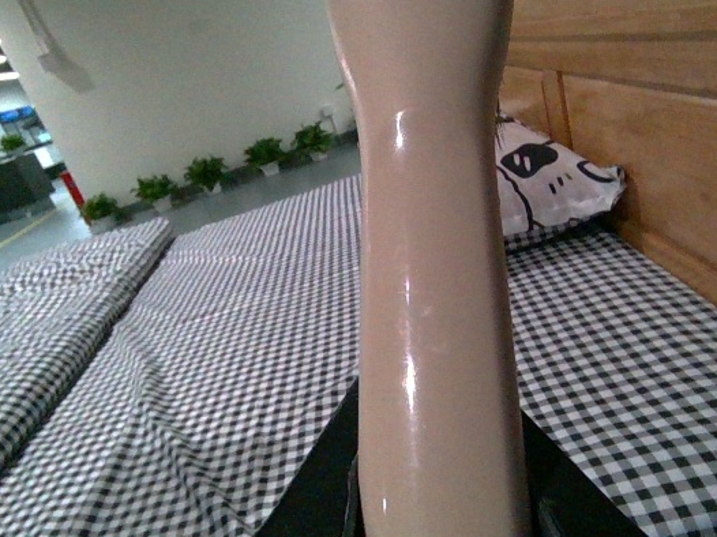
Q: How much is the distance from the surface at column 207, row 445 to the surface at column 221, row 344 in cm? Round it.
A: 27 cm
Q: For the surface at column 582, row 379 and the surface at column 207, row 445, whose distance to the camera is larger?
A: the surface at column 207, row 445
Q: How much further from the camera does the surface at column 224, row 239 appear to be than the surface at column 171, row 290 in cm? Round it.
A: 25 cm
